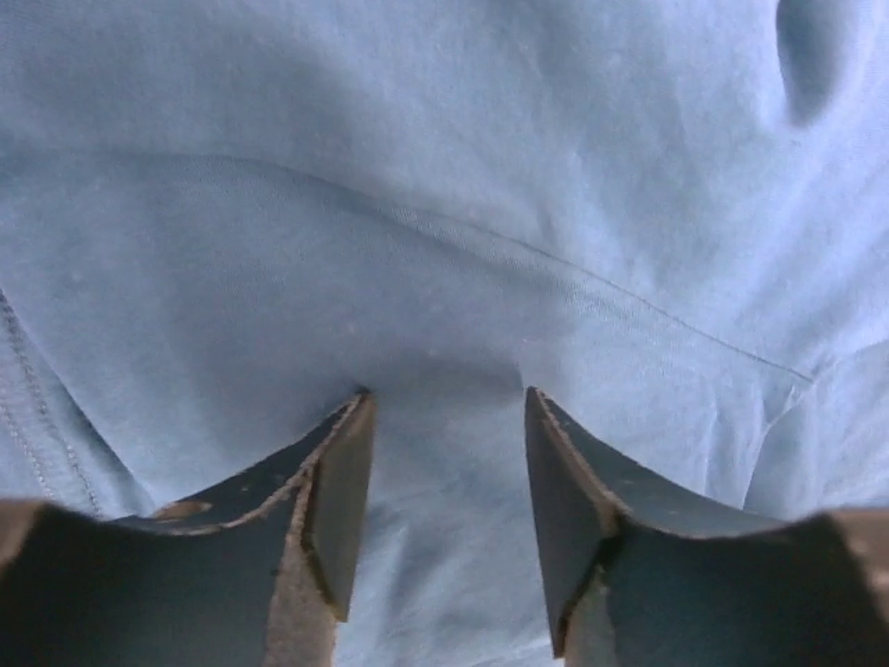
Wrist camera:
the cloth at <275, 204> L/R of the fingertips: left
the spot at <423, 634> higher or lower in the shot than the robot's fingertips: lower
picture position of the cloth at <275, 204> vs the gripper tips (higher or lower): higher
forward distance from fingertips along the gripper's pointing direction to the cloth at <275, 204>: 0.015 metres
